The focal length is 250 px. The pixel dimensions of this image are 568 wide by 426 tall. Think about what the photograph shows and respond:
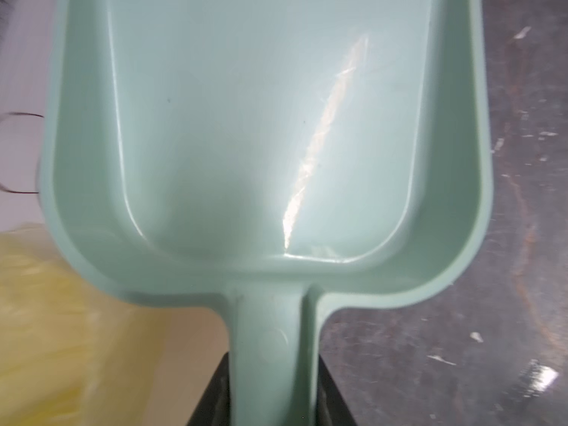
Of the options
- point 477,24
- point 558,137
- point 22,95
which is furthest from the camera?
point 22,95

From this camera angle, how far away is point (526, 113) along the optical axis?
0.30m

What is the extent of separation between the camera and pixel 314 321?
73 millimetres

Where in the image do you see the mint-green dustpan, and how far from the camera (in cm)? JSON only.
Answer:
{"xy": [265, 125], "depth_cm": 11.3}

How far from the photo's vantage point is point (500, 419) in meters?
0.27

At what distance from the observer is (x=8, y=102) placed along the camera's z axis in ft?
1.17

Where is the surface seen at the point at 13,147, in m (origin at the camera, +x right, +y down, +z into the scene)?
(-0.417, -0.094, 0.370)

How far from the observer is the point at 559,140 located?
28.6 cm

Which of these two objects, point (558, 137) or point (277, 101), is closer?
point (277, 101)

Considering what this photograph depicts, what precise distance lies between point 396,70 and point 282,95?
51 millimetres

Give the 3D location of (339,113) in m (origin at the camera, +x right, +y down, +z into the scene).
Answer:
(0.024, -0.041, 0.114)

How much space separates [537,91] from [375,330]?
318 mm

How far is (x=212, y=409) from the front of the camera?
0.211 feet

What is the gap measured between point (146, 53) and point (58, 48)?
3.4 centimetres

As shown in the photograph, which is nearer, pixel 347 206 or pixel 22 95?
pixel 347 206

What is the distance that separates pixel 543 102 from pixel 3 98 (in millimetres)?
696

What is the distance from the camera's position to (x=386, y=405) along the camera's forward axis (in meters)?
0.31

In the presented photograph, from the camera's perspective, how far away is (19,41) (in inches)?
13.74
